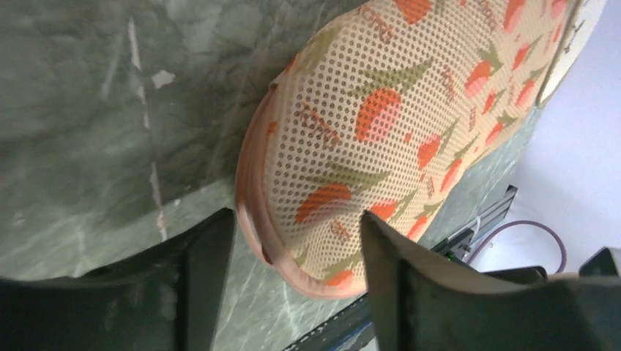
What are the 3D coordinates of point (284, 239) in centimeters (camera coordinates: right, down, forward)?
(-1.1, 2.8, 14.5)

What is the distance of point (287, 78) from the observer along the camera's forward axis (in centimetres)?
12.6

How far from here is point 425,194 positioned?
0.672ft

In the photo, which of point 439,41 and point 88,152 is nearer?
point 88,152

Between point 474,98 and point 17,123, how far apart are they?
0.741ft

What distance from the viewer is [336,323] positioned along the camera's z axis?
0.348 m

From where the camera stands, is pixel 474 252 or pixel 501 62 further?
pixel 474 252

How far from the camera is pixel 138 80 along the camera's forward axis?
0.123m

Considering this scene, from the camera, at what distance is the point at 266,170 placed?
0.425 ft

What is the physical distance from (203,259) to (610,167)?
66.9 centimetres

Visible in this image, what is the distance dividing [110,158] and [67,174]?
1.6cm

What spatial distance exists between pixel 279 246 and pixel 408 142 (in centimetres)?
8.7

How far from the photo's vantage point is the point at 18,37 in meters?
0.097

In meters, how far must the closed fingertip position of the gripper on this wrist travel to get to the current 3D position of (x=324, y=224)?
0.016

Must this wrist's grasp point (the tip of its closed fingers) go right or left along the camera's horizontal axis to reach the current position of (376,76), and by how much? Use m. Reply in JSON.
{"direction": "right", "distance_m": 0.036}

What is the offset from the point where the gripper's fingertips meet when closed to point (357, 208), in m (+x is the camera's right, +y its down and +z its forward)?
(0.031, -0.001, 0.016)

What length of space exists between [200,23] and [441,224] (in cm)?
40.0

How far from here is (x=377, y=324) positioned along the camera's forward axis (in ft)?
0.391

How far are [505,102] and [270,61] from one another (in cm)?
18.7

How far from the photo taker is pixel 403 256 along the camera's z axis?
89mm

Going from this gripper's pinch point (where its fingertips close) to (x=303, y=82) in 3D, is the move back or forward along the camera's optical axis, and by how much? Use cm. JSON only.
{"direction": "back", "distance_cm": 2.5}

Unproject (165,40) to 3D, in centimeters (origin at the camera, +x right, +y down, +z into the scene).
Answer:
(-5.6, -5.4, 12.3)

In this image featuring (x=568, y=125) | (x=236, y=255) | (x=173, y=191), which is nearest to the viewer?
(x=173, y=191)

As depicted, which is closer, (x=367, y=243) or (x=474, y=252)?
(x=367, y=243)

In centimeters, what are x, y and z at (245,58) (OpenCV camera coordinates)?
(-3.0, -5.6, 14.7)

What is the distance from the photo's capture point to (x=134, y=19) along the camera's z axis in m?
0.114

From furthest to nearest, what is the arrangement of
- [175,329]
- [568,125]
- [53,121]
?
1. [568,125]
2. [53,121]
3. [175,329]
